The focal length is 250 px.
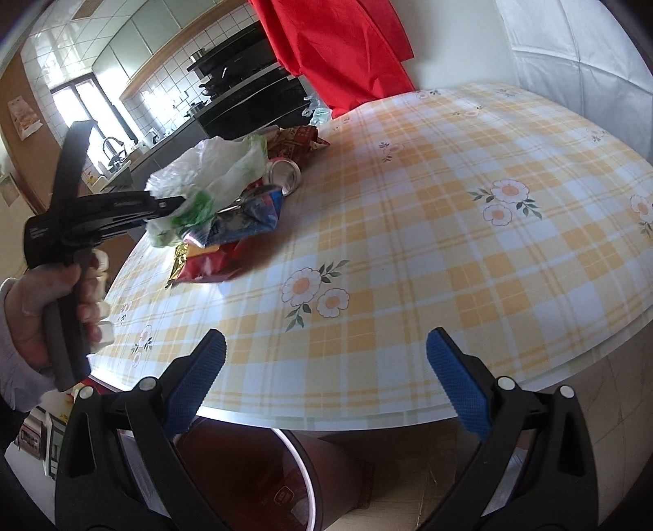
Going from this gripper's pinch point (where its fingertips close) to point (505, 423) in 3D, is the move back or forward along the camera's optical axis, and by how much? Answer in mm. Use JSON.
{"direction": "back", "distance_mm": 85}

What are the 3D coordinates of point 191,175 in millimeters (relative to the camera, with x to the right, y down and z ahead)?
(-133, -85, 211)

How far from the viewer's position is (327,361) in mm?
161

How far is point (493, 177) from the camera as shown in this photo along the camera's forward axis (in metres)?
0.20

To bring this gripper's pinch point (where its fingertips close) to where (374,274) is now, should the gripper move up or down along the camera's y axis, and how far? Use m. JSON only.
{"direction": "up", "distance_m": 0.027}

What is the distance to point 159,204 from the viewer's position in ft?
0.64

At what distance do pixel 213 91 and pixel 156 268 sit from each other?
6.802 feet

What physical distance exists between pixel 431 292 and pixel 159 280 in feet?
1.42

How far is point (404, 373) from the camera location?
134mm

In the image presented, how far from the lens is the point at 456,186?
21.7 centimetres

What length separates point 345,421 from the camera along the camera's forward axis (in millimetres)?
131

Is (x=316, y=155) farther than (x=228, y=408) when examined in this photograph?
Yes

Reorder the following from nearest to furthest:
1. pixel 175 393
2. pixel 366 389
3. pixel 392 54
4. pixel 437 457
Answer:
pixel 175 393
pixel 366 389
pixel 437 457
pixel 392 54

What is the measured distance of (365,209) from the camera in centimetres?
25.1

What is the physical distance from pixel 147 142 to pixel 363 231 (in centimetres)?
293.8

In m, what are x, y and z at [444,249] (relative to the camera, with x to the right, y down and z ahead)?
(0.090, -0.009, 0.178)

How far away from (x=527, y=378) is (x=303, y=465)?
228 millimetres

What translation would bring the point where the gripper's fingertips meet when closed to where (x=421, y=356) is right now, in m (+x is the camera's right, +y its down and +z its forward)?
(0.055, 0.020, 0.007)

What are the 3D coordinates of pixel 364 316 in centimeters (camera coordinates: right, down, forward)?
(2.6, 3.8, 17.2)

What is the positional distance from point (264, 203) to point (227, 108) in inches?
77.84

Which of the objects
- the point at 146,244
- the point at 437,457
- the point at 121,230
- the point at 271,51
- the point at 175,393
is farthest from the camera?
the point at 271,51

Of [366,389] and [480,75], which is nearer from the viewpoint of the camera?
[366,389]

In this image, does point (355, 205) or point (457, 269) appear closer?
point (457, 269)

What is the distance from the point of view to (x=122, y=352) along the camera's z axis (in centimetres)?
29.0

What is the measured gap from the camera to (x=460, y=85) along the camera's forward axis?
16.68 inches

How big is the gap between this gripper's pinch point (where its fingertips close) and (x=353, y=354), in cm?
4.0
